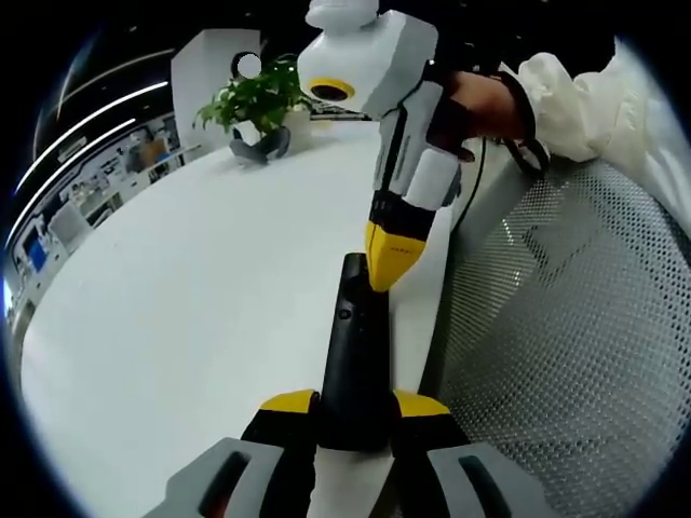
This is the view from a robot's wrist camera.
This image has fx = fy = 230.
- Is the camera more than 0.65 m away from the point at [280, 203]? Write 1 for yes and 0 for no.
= 0
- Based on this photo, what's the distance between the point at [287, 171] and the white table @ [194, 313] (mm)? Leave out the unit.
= 367
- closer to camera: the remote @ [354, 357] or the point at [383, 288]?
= remote @ [354, 357]
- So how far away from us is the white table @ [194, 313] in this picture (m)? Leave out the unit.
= 0.16
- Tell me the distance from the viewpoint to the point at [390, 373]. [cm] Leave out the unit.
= 13
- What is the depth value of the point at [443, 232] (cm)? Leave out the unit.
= 25
